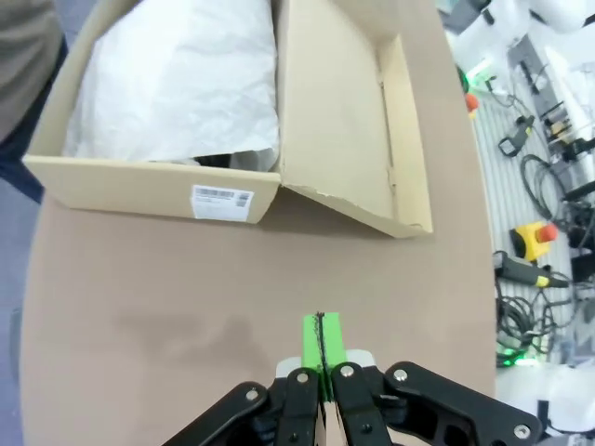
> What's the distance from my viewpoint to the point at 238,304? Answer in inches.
13.2
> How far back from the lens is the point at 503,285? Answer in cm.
61.2
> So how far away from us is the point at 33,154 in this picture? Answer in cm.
20.4
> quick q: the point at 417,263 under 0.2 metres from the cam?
no
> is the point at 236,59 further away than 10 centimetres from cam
yes
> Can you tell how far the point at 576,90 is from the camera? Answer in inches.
33.0
